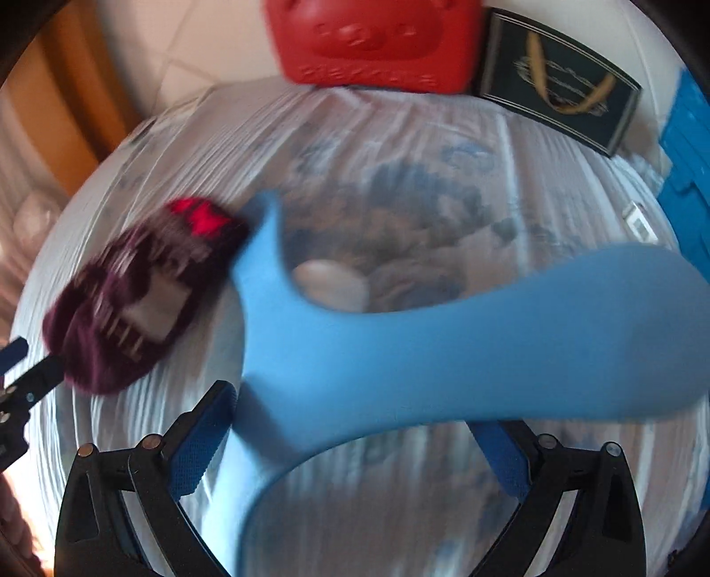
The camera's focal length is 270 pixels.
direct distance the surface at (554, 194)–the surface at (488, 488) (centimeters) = 28.2
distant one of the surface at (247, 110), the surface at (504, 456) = surface at (247, 110)
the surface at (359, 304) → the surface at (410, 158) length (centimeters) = 16.9
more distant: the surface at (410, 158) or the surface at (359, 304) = surface at (410, 158)
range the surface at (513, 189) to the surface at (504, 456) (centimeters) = 24.3
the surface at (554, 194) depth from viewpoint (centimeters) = 21.6
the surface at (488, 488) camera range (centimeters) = 11.6
